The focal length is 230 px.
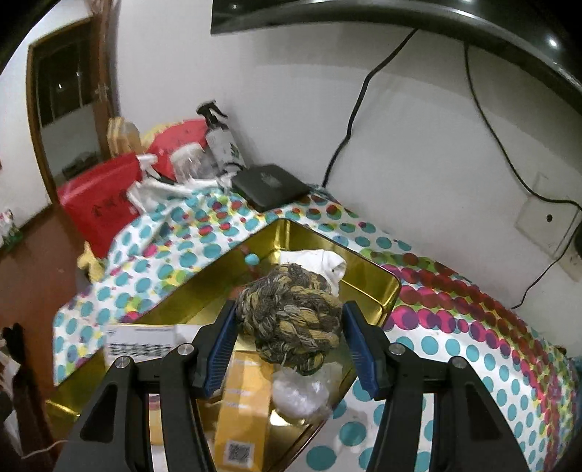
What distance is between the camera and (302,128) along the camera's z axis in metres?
0.363

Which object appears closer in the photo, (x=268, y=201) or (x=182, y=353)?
(x=182, y=353)

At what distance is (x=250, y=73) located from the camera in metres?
0.364

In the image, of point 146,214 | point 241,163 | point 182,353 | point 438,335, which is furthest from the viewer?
point 241,163

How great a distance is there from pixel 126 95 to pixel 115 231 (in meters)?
1.334

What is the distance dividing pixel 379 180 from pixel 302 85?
203mm

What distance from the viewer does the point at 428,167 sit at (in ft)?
0.837

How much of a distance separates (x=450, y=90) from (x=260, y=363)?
346 mm

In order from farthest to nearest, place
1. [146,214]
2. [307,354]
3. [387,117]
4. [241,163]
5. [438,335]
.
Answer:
[241,163] > [146,214] > [387,117] > [438,335] > [307,354]

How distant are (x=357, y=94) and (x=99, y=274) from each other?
584 mm

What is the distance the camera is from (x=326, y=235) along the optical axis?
0.327m

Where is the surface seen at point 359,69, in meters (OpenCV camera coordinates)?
(0.096, -0.238, 0.246)

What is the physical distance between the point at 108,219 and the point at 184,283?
0.285 metres

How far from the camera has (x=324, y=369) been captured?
11.7 centimetres

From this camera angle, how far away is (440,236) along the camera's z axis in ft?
0.926

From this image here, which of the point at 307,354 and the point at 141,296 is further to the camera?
the point at 141,296

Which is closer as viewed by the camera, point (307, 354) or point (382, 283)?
point (307, 354)

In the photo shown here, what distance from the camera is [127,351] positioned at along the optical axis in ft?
0.323

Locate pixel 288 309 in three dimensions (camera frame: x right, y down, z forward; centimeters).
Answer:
(-0.1, 3.2, 9.6)

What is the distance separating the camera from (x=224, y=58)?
1.240 ft

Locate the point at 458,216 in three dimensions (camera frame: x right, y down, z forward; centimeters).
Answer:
(23.3, -3.1, 25.2)

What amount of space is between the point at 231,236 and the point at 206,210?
0.085 metres

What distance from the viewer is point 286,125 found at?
38.1 centimetres
